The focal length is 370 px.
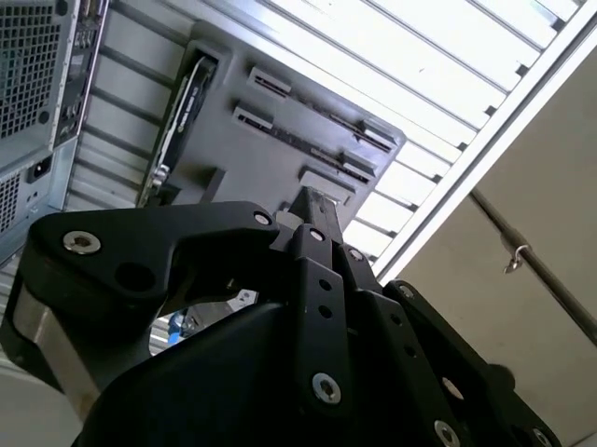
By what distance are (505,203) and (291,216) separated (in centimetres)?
139.3

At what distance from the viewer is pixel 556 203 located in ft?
4.30

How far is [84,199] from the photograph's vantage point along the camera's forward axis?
15.67 inches

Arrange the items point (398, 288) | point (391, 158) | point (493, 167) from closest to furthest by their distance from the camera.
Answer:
1. point (398, 288)
2. point (391, 158)
3. point (493, 167)

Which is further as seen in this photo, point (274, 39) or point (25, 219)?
point (25, 219)

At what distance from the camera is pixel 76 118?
0.33 metres

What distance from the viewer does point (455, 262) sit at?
1452mm

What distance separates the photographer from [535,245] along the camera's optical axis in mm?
1410

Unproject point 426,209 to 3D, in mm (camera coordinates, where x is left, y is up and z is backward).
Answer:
(-142, 14, -404)

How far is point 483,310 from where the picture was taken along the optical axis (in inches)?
62.73

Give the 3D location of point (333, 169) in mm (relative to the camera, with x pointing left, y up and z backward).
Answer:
(-36, 53, -367)

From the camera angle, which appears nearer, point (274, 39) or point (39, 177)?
point (274, 39)

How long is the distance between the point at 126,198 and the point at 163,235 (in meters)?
0.35

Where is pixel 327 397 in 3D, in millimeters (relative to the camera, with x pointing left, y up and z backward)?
(-5, -29, -61)

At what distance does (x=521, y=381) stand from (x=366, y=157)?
2.04m

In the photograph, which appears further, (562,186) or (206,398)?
(562,186)

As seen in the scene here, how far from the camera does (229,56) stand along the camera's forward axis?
313 millimetres

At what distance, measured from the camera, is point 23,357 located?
7.4 centimetres

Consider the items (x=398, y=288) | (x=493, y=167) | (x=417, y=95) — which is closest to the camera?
(x=398, y=288)

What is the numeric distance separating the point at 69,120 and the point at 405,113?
0.30 metres

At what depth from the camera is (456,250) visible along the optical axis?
4.663 feet

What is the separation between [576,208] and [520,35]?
51.44 inches

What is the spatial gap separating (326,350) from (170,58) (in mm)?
324
